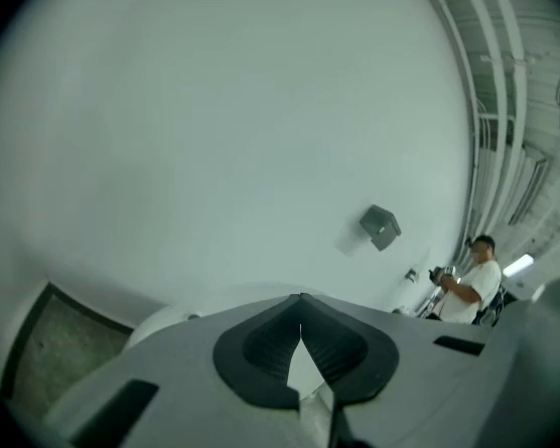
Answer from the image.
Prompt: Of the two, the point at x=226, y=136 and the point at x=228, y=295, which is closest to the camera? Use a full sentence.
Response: Of the point at x=226, y=136 and the point at x=228, y=295, the camera is closer to the point at x=226, y=136.

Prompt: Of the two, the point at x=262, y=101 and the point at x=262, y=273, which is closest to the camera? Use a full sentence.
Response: Of the point at x=262, y=101 and the point at x=262, y=273, the camera is closer to the point at x=262, y=101.

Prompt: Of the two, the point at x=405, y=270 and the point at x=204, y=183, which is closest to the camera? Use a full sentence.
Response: Of the point at x=405, y=270 and the point at x=204, y=183, the camera is closer to the point at x=204, y=183.

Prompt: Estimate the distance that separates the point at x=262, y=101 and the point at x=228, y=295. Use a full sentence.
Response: The actual distance between the point at x=262, y=101 and the point at x=228, y=295 is close to 59.7 cm.

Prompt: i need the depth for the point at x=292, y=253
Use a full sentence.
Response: In camera coordinates, the point at x=292, y=253 has a depth of 52.1 cm.

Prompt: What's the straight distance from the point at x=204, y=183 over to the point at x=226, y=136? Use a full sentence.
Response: The Euclidean distance from the point at x=204, y=183 to the point at x=226, y=136 measures 12.1 cm.

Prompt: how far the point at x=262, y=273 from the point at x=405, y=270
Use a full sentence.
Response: A string stretched from the point at x=262, y=273 to the point at x=405, y=270 would measure 128.6 cm.

